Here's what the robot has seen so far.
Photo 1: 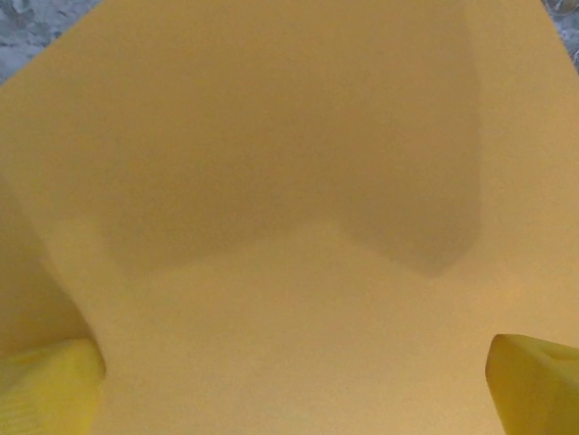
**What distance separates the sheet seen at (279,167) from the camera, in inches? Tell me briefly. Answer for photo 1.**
The depth is 4 in.

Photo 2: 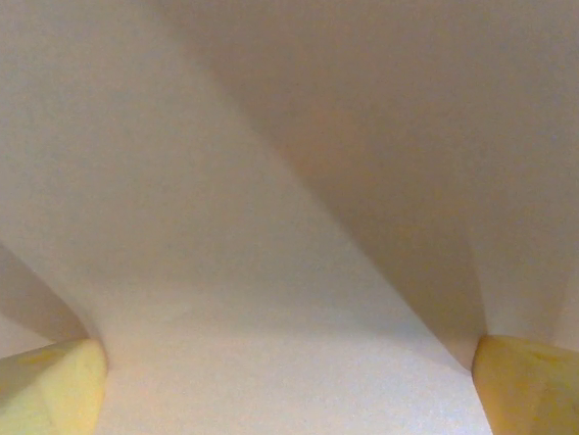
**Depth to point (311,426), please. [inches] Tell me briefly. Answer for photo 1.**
4 in or so.

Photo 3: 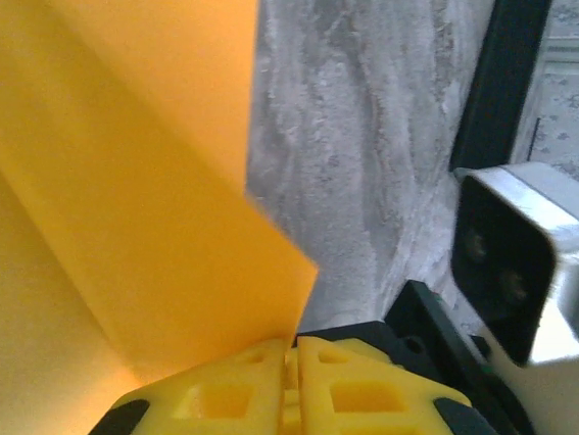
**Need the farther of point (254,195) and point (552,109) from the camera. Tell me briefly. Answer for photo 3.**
Point (552,109) is deeper.

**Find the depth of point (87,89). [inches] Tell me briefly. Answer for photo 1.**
It's about 3 in away.

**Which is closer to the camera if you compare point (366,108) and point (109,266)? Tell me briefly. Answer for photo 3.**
Point (109,266), it seems.

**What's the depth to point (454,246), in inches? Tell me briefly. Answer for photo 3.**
It's roughly 5 in from the lens.

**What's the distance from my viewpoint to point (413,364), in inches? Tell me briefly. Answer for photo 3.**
5 in.

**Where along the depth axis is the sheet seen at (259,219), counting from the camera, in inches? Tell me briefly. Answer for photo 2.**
About 3 in from the camera.

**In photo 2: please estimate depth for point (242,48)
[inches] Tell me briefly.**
Point (242,48) sits about 3 in away.

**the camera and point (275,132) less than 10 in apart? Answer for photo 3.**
yes

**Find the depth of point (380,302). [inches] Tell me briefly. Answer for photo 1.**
Somewhere near 4 in.

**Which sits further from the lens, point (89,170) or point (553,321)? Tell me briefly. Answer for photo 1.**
Point (553,321), it's more distant.

